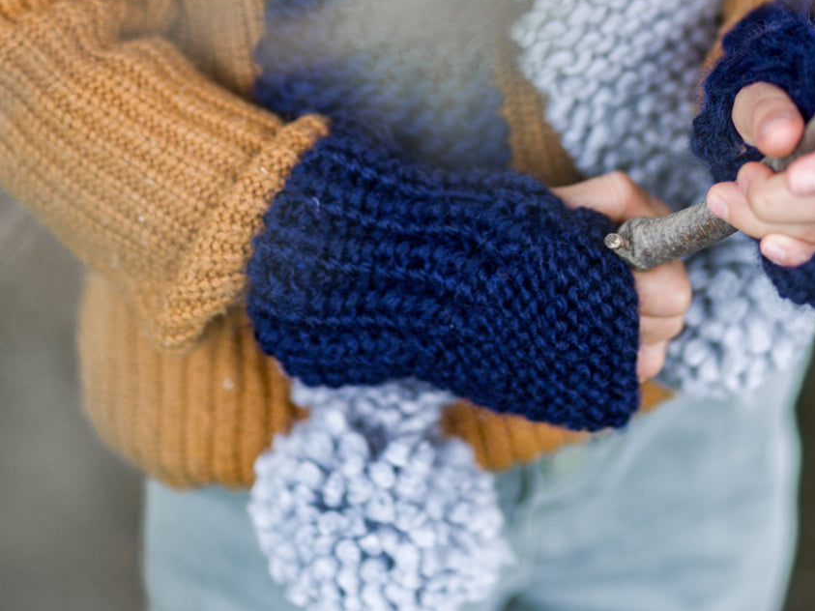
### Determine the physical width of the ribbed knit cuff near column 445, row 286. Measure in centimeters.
6.9 cm

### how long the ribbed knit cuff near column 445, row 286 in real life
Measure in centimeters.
12.6 cm

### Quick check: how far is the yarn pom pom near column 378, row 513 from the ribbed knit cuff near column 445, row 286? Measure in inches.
3.6 in

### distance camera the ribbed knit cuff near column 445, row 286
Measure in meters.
0.442 m

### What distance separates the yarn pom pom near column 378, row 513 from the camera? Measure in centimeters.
47.5 cm

